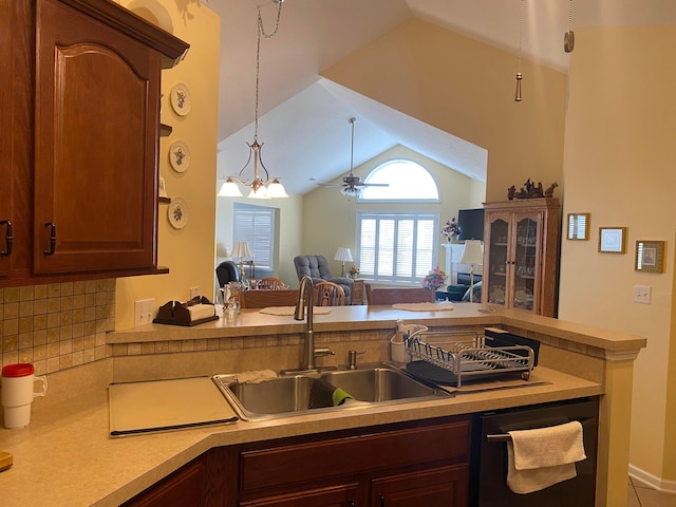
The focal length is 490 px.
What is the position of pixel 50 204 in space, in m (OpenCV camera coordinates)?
(-0.72, -0.12, 1.24)

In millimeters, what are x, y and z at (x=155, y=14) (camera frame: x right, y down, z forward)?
(-607, -797, 1642)

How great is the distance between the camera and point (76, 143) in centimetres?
132

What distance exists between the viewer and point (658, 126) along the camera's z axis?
3.06 m

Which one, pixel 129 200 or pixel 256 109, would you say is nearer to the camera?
pixel 129 200

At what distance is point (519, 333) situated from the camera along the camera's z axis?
2.40 m

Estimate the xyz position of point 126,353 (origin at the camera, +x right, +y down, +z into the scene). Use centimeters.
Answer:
(-80, 38, 186)

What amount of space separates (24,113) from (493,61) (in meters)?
4.42

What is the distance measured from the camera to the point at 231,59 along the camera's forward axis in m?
4.20

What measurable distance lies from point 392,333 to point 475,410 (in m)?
0.63

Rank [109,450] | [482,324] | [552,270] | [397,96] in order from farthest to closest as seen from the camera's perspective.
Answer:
[397,96]
[552,270]
[482,324]
[109,450]

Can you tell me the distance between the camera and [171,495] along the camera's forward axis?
4.25 ft

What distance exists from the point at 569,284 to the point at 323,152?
6137 mm

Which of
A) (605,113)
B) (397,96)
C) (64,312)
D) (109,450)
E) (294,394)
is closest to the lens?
(109,450)

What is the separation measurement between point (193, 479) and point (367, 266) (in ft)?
31.0

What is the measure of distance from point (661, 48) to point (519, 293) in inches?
94.8

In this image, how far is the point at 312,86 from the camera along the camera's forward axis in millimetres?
6465

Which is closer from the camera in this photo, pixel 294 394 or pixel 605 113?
pixel 294 394

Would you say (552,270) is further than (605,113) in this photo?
Yes

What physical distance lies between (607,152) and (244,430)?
3.07 metres

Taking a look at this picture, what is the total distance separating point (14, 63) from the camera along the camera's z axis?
3.76 ft

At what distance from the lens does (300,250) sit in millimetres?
11273

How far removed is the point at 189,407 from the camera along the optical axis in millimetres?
1600
